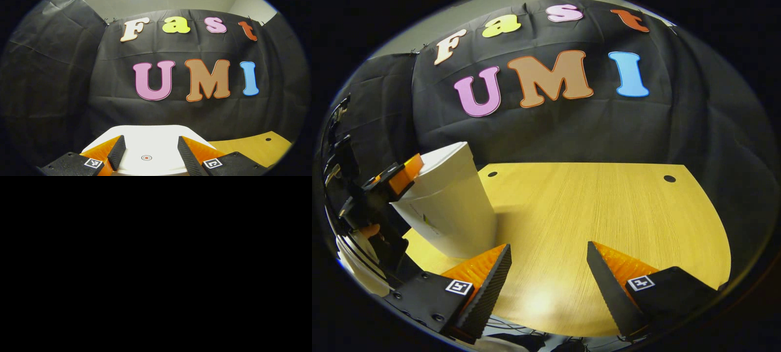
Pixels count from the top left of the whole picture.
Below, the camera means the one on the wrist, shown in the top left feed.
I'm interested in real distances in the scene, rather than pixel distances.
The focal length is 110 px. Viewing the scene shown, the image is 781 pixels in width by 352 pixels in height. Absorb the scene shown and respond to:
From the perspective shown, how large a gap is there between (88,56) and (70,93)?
0.36m

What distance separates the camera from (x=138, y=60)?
0.73 m

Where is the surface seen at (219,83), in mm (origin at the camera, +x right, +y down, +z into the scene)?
(420, -33, 596)

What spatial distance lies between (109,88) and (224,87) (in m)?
0.83

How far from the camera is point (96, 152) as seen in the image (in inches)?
3.23

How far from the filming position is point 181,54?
0.66m

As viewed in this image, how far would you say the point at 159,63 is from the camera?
0.69 meters

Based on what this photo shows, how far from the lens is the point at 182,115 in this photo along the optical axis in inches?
25.51

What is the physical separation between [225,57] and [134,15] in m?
0.92

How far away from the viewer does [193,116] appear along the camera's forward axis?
63.1 centimetres

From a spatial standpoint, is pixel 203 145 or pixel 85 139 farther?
pixel 85 139

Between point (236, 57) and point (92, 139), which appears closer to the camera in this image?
point (236, 57)

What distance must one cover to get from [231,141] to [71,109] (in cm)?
110.9

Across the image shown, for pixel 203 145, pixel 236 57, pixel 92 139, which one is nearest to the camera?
pixel 203 145

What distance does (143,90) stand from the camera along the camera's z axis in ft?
2.33

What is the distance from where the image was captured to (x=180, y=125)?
648mm

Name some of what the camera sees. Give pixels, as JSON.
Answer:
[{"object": "bin lid", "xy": [146, 145]}]

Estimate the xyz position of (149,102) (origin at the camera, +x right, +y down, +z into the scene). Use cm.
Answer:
(-4.5, 11.2, 69.9)
